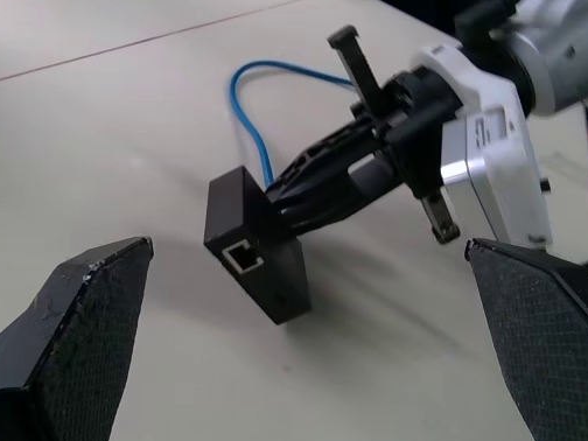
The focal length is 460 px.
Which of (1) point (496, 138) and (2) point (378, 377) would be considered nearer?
(1) point (496, 138)

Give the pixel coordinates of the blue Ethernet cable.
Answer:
(235, 102)

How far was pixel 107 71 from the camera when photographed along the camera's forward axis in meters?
0.315

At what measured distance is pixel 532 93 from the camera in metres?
0.215

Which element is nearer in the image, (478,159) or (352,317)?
(478,159)

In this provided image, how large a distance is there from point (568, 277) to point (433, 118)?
0.124 metres

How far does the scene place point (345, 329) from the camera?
0.220m

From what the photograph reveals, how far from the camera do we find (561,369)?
7.2 cm

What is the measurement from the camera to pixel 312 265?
0.790 ft

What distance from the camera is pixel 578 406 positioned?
68 mm

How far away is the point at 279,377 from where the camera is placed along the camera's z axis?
191 mm

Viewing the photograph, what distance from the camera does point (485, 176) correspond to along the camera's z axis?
0.145 m

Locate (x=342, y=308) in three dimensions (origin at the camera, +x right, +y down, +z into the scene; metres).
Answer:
(0.024, 0.043, 0.228)

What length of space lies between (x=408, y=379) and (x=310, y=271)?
0.226 ft

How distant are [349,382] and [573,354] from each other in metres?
0.141

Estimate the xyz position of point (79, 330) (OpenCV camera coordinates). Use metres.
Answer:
(-0.032, 0.016, 0.066)

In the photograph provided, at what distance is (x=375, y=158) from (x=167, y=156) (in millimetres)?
127

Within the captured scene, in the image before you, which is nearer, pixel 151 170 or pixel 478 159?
pixel 478 159
